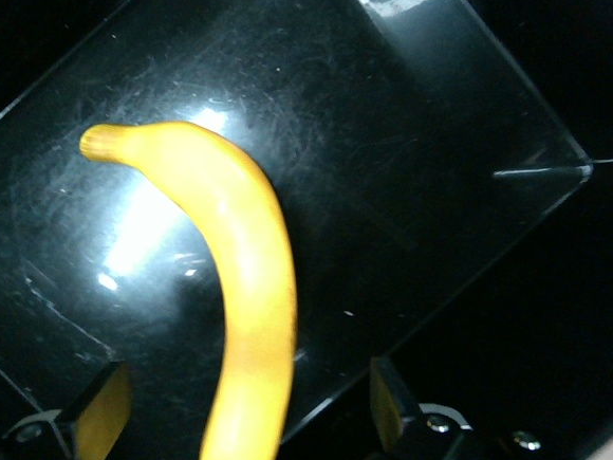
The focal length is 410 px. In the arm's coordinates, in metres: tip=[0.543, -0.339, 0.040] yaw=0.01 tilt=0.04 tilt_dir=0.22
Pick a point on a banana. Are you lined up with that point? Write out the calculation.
Banana: pixel (244, 241)
Spot straight below the gripper: (252, 362)
Offset right in the image ~ -0.001 m
Offset up in the image ~ 0.050 m
Image right, in the arm's axes = (cos(yaw), sin(yaw)) = (cos(0.01), sin(0.01)) = (1.000, 0.010)
Image up, in the arm's axes = (-sin(yaw), cos(yaw)) = (-0.010, 1.000)
Move = offset right * image right + offset up * image up = -0.001 * (1.000, 0.010) + 0.050 * (-0.010, 1.000) = (-0.002, 0.050) m
Target = tip + move = (0.543, -0.339) + (-0.002, 0.050) = (0.541, -0.289) m
Distance to move = sqrt((-0.002)**2 + 0.050**2) = 0.050 m
Lined up (within 0.02 m)? 0.050 >= 0.02, so no
